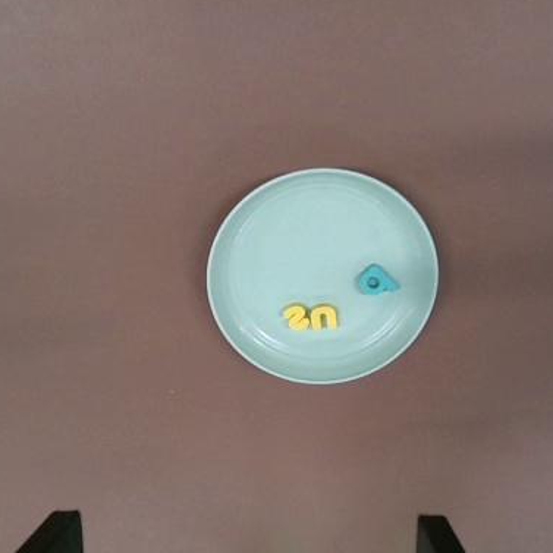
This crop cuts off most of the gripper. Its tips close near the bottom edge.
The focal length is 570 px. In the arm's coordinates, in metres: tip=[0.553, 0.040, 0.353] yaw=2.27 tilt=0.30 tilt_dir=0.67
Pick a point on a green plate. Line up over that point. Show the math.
Green plate: at (297, 244)
Going straight down, the gripper lands at: (278, 224)
Error right in the picture: about 0.016 m
Error up in the picture: about -0.018 m
Picture right, in the arm's axes = (cos(yaw), sin(yaw)) = (cos(2.27), sin(2.27)) = (-0.644, 0.765)
Picture up, in the arm's axes = (-sin(yaw), cos(yaw)) = (-0.765, -0.644)
Move = error right * picture right + error up * picture up = 0.016 * (-0.644, 0.765) + (-0.018) * (-0.765, -0.644) = (0.003, 0.024) m
Target = tip + move = (0.553, 0.040) + (0.003, 0.024) = (0.556, 0.064) m
Length of the move = sqrt(0.003^2 + 0.024^2) = 0.024 m
Lined up to begin with (within 0.02 m)? 0.024 >= 0.02, so no
